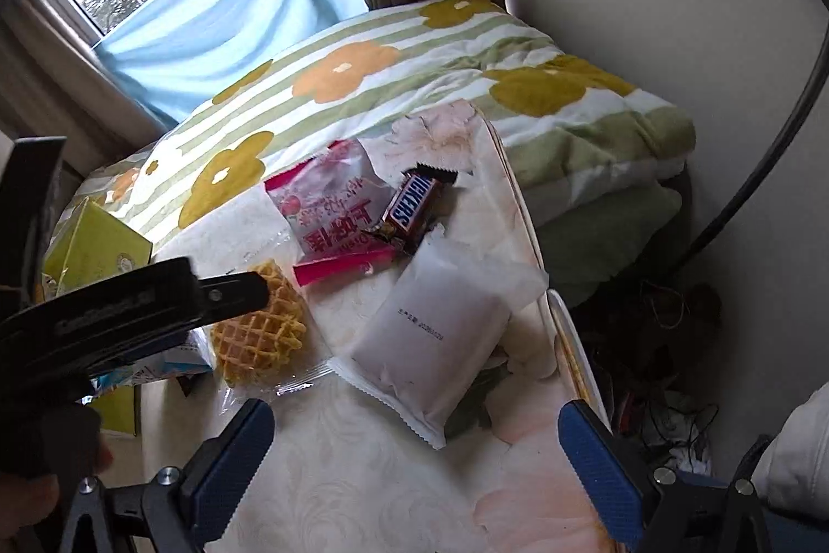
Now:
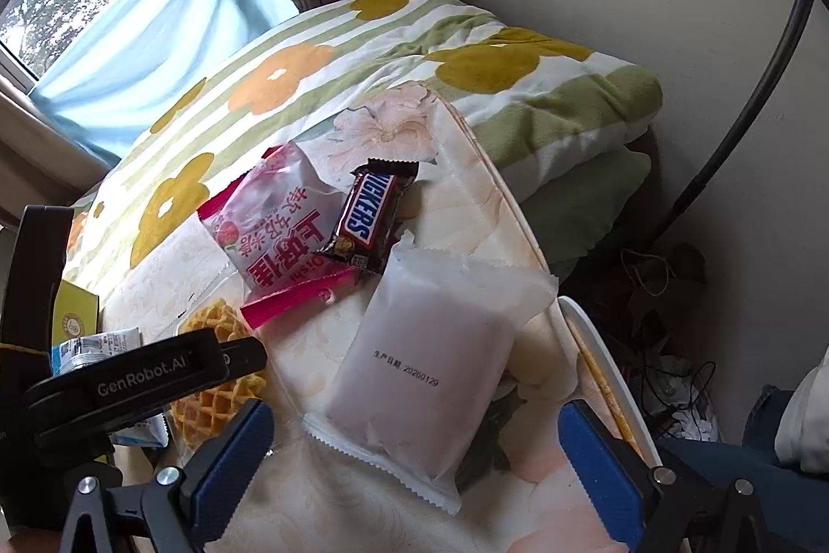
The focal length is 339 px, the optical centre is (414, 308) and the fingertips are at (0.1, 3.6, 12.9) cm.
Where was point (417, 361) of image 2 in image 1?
[430, 319]
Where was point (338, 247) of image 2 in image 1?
[383, 230]
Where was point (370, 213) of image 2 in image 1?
[412, 207]
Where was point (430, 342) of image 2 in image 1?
[442, 307]
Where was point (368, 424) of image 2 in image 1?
[384, 366]
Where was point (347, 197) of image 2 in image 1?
[395, 192]
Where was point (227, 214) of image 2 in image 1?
[293, 190]
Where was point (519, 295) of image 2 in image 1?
[516, 283]
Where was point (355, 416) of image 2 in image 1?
[374, 360]
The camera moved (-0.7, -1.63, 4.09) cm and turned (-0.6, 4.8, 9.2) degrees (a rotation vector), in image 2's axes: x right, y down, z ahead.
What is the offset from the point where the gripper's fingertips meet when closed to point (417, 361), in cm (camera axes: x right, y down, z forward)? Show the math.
Match in image 1: (430, 319)
Lens distortion: small
Corrected for the turn = (430, 319) rotated by (0.6, -4.8, -9.2) degrees = (403, 315)
Disparity in y = 315 − 361 = -46 px
Pixels from centre = 315 − 308 = 7 px
Depth = (focal length × move down − pixels from centre × move ahead) / disparity = (339 × (-1.63) − 7 × 4.09) / (-46) = (-552.57 − 28.63) / (-46) = -581.2 / (-46) = 12.6 cm
Right of the camera = (x − centre x) × depth / focal length = (417 − 414) × 12.6 / 339 = 0.1 cm
Down from the camera = (y − centre y) × depth / focal length = (361 − 308) × 12.6 / 339 = 2.0 cm
Offset = (right, down, depth) − fingertips = (0.1, 2.0, 12.6) − (0.1, 3.6, 12.9) = (0.0, -1.6, -0.3) cm
If I closed now, would that point be between the fingertips? maybe
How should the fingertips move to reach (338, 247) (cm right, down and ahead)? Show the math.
Match in image 1: (383, 230)
Lens distortion: too large to triangulate
Estimated depth ≈ 16.9 cm
Right of the camera = (x − centre x) × depth / focal length = (338 − 414) × 16.9 / 339 = -3.8 cm
Down from the camera = (y − centre y) × depth / focal length = (247 − 308) × 16.9 / 339 = -3.0 cm
Offset = (right, down, depth) − fingertips = (-3.8, -3.0, 16.9) − (0.1, 3.6, 12.9) = (-3.9, -6.6, 4.0) cm
If I closed now, would that point be between the fingertips? no
